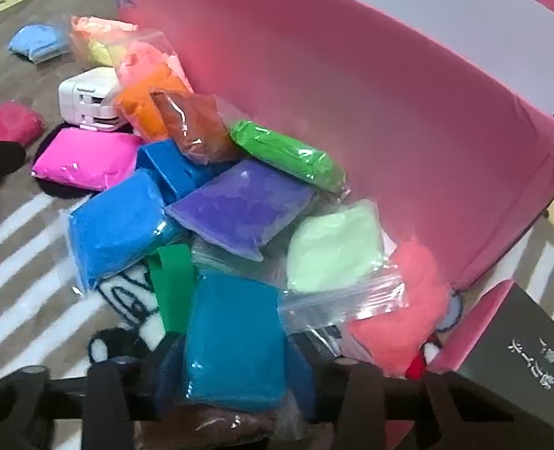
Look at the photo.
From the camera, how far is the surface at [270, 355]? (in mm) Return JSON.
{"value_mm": 124}
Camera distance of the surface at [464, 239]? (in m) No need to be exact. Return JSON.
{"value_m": 0.17}
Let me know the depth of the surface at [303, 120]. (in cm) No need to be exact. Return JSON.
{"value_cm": 20}
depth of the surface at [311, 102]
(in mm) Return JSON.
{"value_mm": 186}
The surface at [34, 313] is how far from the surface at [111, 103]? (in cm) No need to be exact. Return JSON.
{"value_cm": 12}
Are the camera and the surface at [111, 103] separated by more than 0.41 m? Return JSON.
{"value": false}
